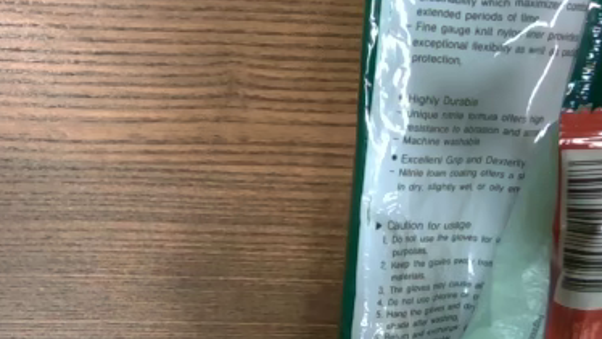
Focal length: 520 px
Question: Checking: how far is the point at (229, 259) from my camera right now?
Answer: Around 14.9cm.

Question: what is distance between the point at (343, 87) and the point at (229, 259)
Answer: Around 5.8cm.

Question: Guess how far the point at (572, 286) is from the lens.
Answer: Around 10.4cm.

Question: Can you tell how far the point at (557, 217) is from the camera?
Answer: Around 10.4cm.

